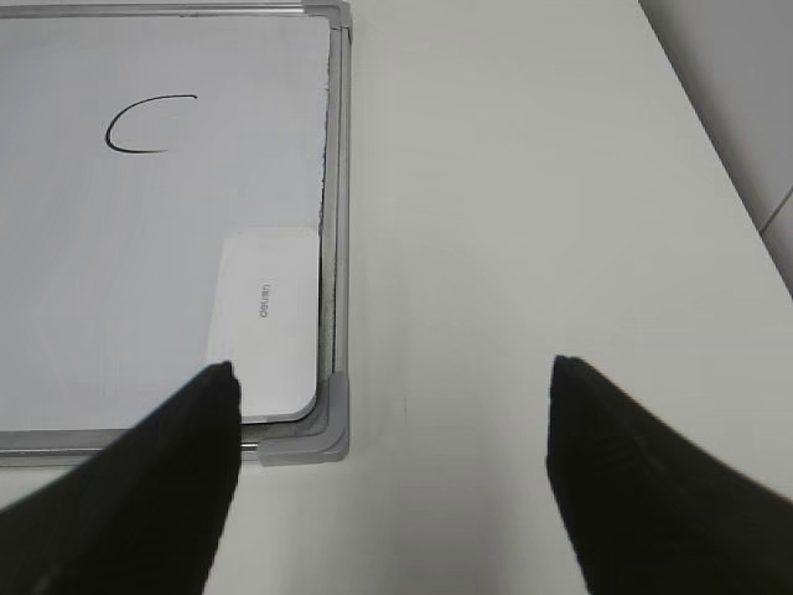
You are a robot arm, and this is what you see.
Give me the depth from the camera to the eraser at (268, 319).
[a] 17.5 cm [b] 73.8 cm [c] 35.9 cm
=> [c]
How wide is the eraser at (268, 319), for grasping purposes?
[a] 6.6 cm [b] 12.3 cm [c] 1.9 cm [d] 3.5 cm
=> [a]
